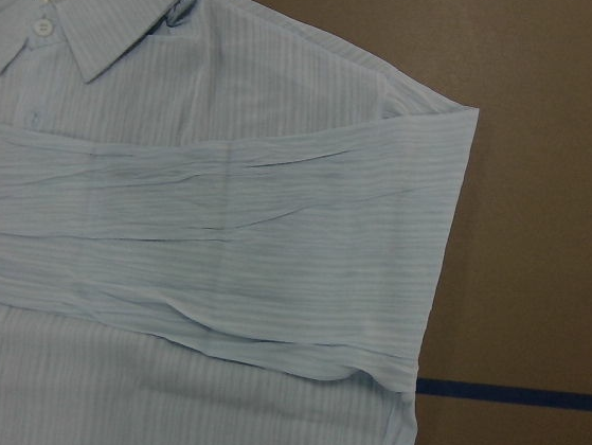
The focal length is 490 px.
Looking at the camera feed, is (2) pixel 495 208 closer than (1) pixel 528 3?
Yes

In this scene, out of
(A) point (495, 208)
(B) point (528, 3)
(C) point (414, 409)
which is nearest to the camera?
(C) point (414, 409)

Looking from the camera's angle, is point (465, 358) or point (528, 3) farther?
point (528, 3)

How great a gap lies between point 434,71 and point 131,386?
0.943 ft

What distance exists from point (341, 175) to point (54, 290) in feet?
0.666

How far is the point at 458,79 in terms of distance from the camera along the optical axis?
0.335m

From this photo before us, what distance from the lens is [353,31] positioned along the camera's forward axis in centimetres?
34.4

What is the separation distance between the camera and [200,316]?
0.311 meters

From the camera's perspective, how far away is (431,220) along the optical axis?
0.309m

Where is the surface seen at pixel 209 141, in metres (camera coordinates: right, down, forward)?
(-0.059, -0.055, 0.331)

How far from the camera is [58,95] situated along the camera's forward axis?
13.54 inches

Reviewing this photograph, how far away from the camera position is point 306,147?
0.330 m

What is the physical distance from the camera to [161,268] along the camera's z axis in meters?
0.319

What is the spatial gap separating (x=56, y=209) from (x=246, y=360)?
0.533 feet

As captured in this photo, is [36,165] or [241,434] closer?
[241,434]

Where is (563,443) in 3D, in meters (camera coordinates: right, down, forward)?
(0.161, 0.133, 0.293)

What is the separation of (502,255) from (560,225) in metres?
0.043

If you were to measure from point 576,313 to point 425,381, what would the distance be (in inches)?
4.11

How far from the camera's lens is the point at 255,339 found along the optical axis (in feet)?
1.008

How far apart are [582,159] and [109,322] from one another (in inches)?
12.83

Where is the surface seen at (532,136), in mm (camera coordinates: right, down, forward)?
(157, -57, 326)

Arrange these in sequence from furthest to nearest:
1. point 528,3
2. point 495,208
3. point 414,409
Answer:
point 528,3 → point 495,208 → point 414,409

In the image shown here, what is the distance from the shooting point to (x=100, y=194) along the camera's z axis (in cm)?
33.1
